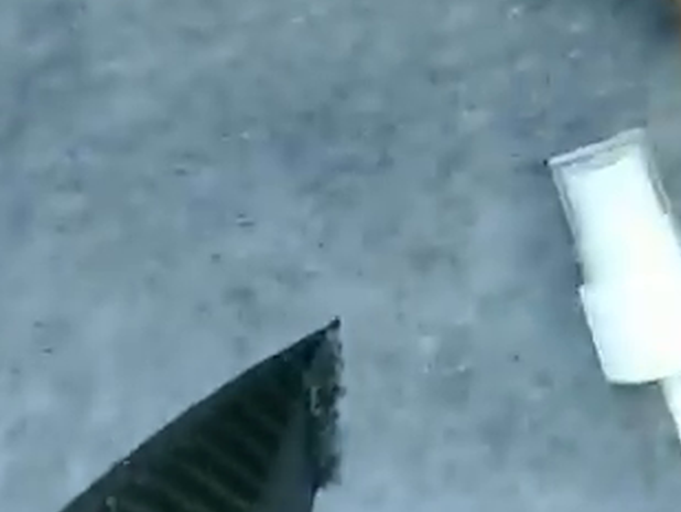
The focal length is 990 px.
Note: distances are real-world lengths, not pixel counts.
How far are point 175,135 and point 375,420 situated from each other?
6.6 centimetres

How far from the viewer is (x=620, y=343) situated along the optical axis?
168 mm

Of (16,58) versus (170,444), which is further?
(16,58)

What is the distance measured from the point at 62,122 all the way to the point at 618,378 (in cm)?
11.2

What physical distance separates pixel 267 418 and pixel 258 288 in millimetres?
80

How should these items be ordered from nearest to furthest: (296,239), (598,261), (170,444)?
(170,444), (598,261), (296,239)

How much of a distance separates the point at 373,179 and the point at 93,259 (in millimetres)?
57

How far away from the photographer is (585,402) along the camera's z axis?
0.614 feet

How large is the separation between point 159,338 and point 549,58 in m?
0.091

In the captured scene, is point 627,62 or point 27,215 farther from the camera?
point 27,215

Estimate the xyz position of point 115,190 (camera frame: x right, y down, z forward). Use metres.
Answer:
(-0.043, -0.012, 0.192)

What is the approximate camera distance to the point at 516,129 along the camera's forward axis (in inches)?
7.02

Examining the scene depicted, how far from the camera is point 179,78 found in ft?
0.608

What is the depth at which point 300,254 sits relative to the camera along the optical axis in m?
0.189

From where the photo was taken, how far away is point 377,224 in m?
0.186

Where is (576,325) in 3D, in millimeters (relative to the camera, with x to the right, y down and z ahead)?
(44, 13, 184)

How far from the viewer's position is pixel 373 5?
0.178 metres

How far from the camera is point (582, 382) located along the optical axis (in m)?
0.186

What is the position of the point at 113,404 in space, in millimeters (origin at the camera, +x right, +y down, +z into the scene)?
(-45, 29, 201)

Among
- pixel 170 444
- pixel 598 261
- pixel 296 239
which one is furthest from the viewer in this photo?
pixel 296 239

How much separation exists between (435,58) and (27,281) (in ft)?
0.297

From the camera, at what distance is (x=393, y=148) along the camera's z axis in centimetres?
18.2

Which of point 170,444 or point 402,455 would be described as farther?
point 402,455
